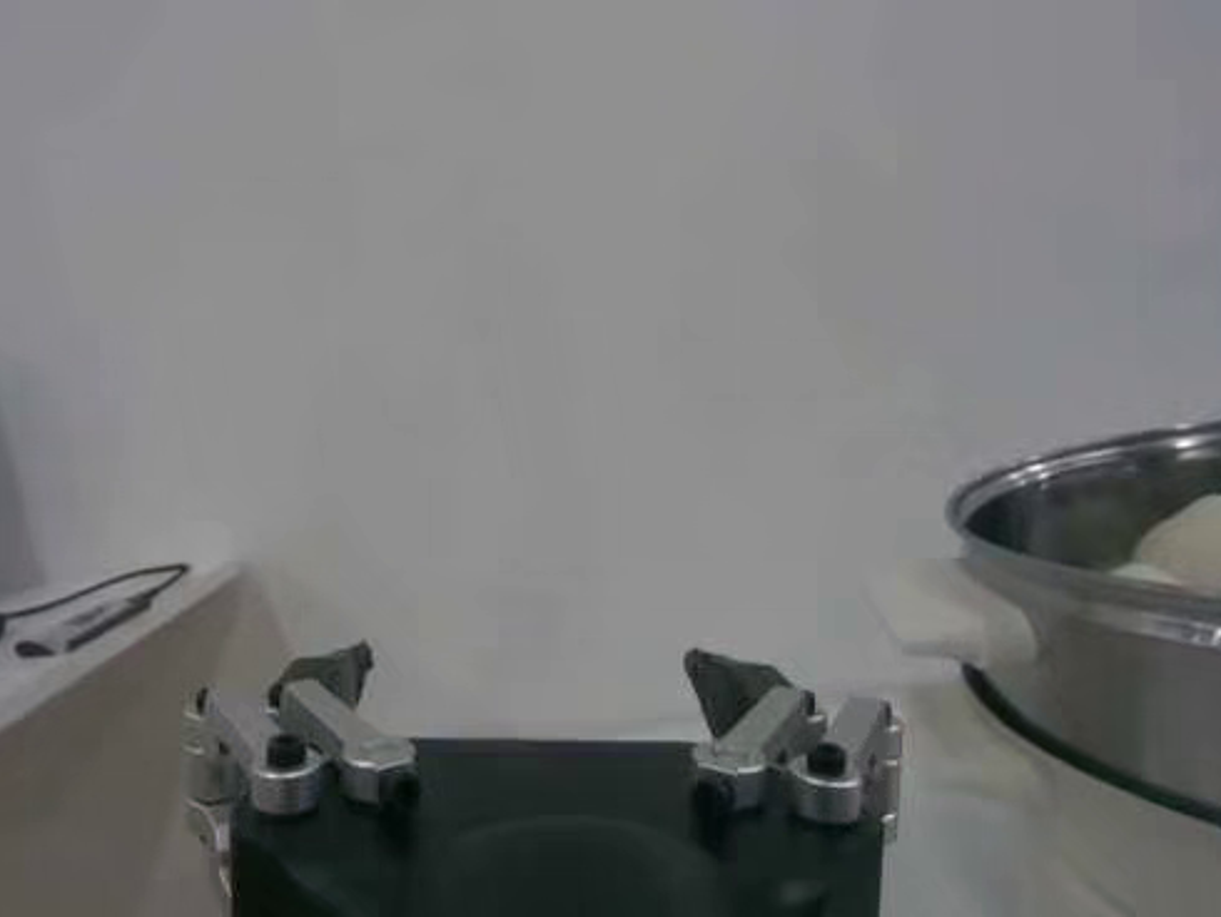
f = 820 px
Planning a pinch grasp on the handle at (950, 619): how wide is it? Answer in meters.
The handle at (950, 619) measures 0.063 meters across.
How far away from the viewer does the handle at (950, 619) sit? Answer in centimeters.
Relative to the camera, the handle at (950, 619) sits at a depth of 32.0 centimeters.
